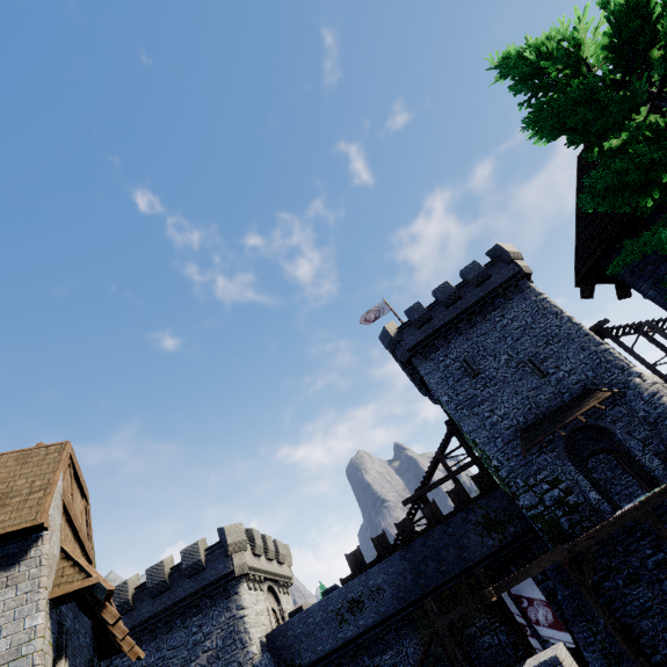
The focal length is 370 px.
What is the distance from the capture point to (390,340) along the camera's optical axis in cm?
2765

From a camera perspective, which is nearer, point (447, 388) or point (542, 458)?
point (542, 458)

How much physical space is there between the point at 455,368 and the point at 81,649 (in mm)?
22335

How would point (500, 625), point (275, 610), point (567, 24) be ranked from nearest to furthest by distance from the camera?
point (567, 24), point (500, 625), point (275, 610)

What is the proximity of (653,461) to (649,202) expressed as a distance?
61.1ft

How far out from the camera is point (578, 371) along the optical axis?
21492 mm

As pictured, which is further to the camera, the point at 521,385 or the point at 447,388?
the point at 447,388

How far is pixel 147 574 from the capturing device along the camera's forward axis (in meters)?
24.5

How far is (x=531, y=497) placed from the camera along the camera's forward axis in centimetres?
1960

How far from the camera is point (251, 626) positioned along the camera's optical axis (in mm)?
22257

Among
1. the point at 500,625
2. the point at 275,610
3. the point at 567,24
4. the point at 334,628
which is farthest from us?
the point at 275,610

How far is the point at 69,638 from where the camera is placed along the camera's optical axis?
7.66 meters

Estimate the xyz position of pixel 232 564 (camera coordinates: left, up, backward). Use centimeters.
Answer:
(658, -1526, -2409)

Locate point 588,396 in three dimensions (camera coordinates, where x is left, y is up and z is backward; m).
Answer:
(-14.49, -3.59, -20.41)

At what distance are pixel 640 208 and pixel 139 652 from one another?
54.0 feet

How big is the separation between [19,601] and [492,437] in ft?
71.3

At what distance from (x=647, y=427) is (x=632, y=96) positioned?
1970 centimetres

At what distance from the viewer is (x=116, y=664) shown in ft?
74.3

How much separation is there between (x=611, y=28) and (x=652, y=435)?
20291 mm

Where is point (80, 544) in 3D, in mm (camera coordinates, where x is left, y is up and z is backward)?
(6835, -5761, -10091)

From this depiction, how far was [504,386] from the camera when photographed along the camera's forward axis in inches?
906

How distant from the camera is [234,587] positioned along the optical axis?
23.7 metres

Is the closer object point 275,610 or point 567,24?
point 567,24
